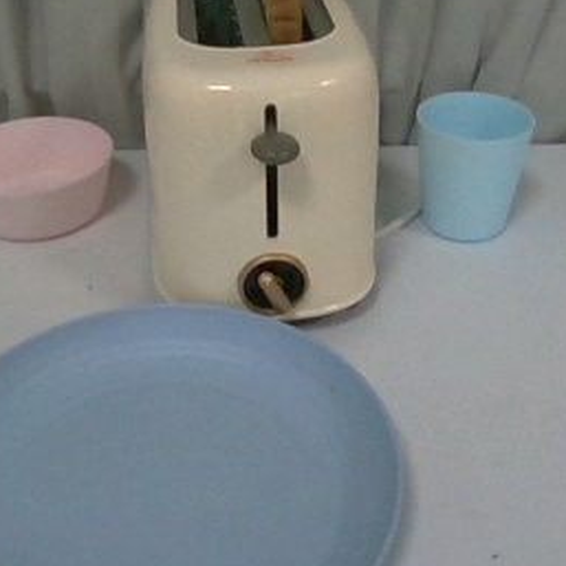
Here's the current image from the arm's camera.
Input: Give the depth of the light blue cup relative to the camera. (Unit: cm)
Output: 57.6 centimetres
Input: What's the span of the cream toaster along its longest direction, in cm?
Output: 18.5 centimetres
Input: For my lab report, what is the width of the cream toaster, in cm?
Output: 12.4 centimetres
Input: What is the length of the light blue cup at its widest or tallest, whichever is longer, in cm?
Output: 10.3 centimetres
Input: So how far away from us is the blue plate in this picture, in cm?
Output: 42.7 centimetres
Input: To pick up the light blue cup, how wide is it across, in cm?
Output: 6.4 centimetres
